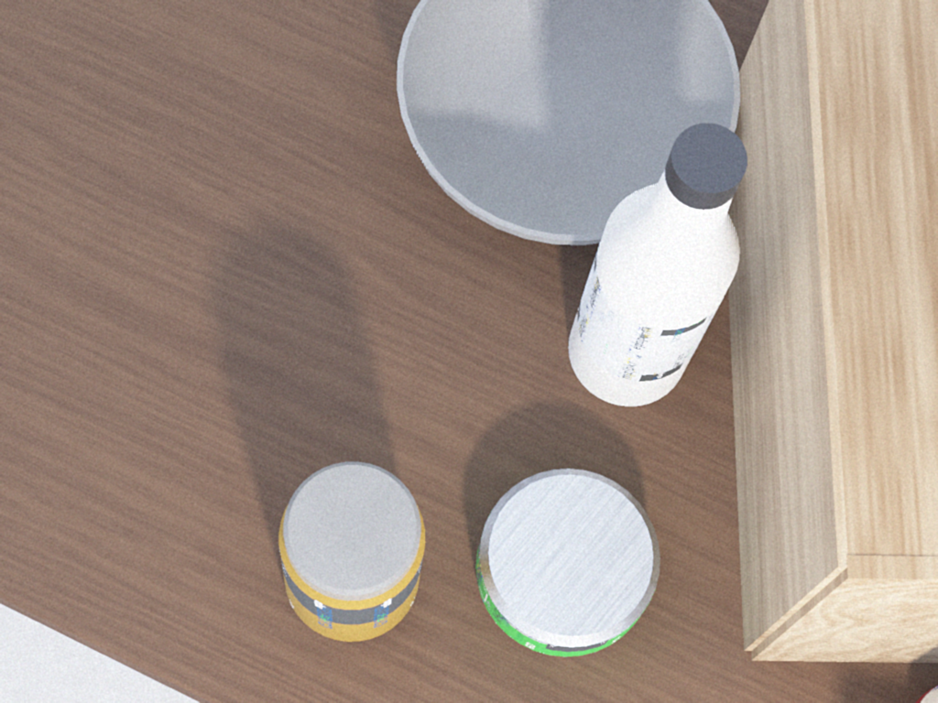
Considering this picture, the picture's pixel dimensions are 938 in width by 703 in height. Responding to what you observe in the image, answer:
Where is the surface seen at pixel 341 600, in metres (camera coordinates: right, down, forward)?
(-0.055, 0.108, 0.827)

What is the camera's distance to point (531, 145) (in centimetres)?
99.3

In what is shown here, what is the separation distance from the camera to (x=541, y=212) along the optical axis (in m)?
0.974

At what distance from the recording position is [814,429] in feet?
2.575

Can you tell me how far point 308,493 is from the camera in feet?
2.705

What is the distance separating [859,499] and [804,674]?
19.2 centimetres

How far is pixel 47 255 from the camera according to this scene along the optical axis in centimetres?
96.2

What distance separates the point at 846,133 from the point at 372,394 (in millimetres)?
277

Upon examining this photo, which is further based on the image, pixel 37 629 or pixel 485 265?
pixel 37 629

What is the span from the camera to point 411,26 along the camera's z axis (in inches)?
37.65

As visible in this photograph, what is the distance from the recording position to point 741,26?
1028 mm

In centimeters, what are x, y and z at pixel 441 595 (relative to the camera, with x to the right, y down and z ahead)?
(-1.3, 11.7, 91.8)

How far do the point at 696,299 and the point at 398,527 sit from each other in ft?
0.529

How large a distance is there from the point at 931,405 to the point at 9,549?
0.436m

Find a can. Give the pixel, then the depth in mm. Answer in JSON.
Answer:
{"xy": [567, 562], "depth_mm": 891}

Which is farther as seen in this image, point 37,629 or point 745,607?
point 37,629

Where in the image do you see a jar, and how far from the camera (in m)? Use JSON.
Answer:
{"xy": [352, 551], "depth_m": 0.817}

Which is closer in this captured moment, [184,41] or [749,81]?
[749,81]

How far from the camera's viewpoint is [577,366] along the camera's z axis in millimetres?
949
